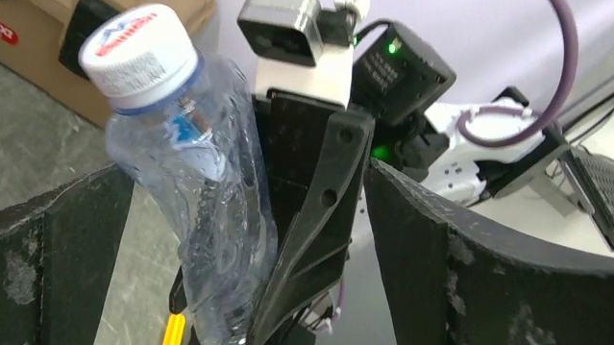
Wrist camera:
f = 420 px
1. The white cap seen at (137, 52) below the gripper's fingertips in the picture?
No.
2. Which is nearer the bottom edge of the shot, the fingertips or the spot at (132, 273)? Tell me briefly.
The spot at (132, 273) is closer to the bottom edge than the fingertips.
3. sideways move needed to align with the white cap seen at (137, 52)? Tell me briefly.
For the white cap seen at (137, 52): 3 centimeters left.
